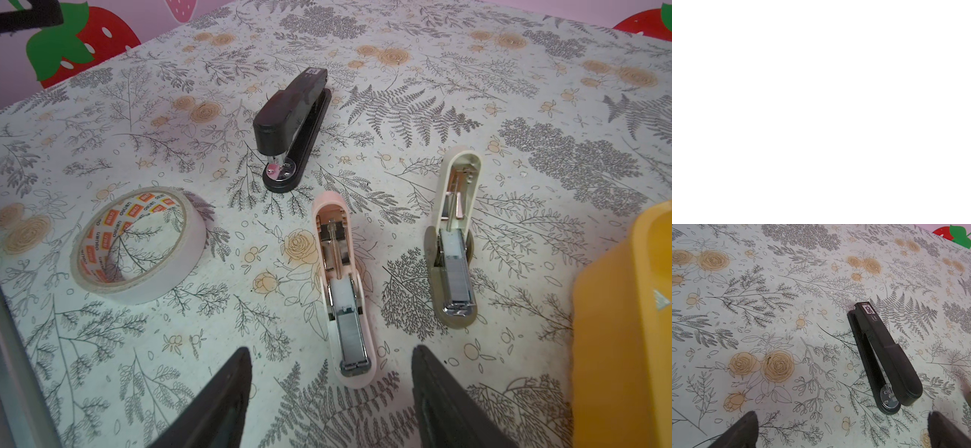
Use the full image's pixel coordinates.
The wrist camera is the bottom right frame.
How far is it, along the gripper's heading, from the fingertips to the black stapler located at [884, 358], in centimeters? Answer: 12.0 cm
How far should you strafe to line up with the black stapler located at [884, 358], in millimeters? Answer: 52 mm right
